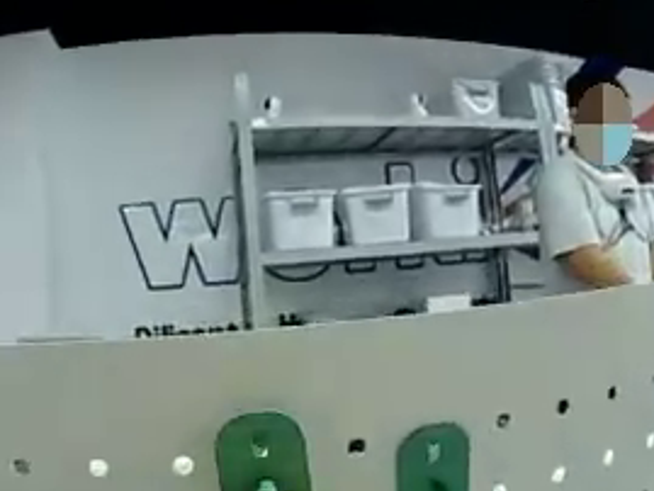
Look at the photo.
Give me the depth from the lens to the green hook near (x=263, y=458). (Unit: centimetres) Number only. 12.9
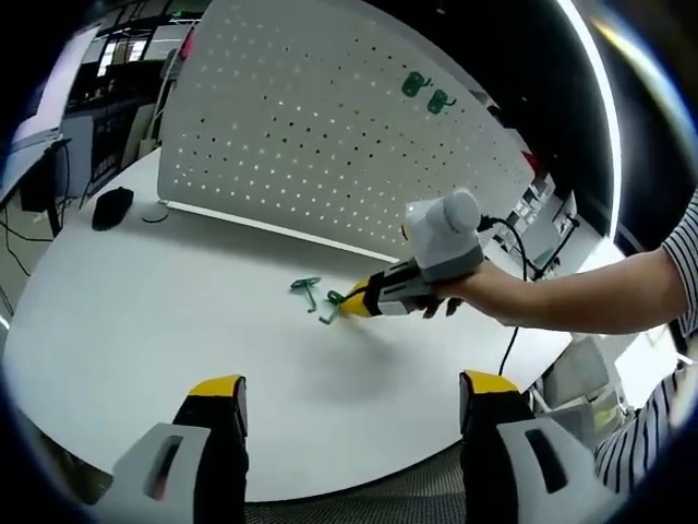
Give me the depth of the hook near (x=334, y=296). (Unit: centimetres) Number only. 30.9
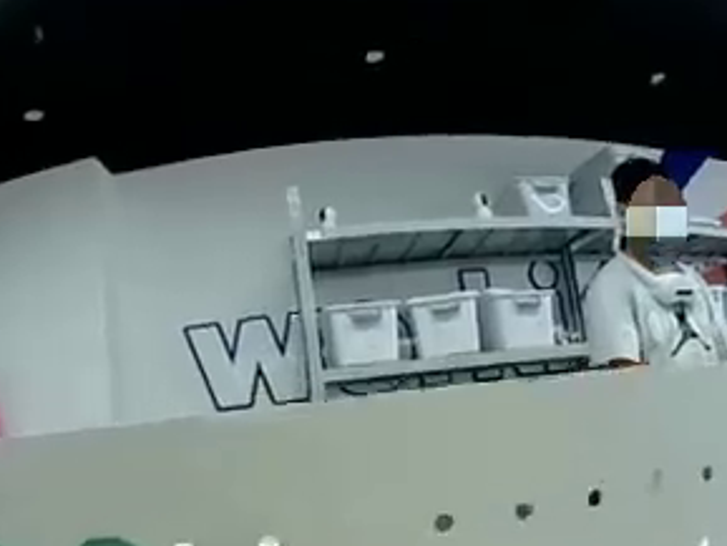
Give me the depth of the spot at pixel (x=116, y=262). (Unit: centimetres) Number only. 265.6
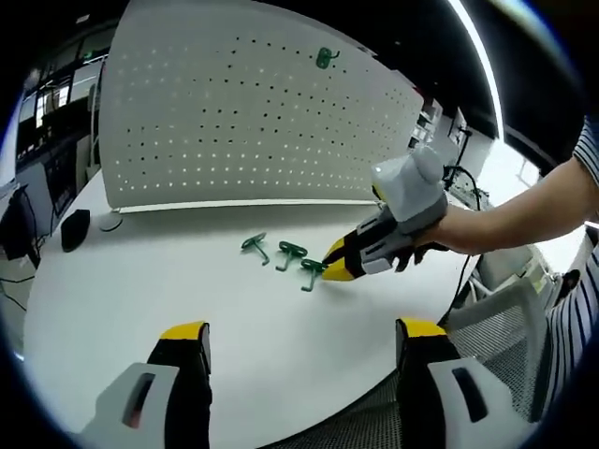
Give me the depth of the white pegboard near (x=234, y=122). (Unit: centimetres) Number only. 27.4
